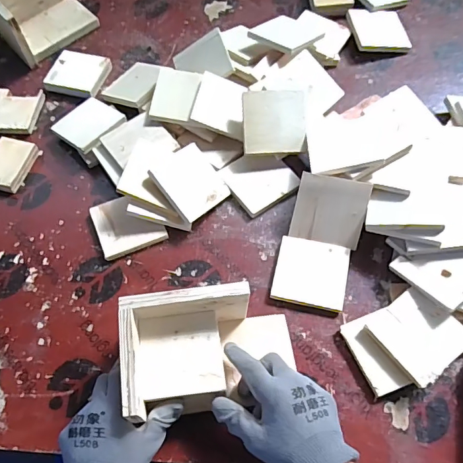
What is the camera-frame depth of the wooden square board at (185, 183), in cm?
59.5
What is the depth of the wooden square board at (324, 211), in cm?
56.6
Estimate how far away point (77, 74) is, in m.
0.720
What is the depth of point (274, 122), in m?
0.606
